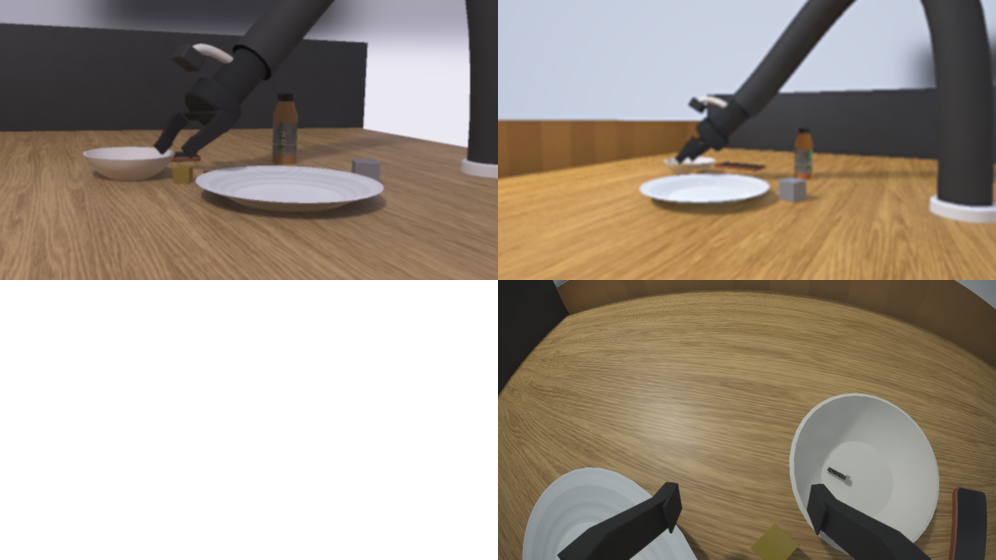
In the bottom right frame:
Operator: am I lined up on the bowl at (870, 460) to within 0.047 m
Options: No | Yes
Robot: No
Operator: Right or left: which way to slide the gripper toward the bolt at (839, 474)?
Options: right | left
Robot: right
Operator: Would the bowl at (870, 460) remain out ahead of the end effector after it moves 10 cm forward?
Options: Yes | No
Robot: No
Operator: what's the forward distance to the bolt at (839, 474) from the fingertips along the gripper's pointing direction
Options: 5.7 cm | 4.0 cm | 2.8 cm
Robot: 4.0 cm
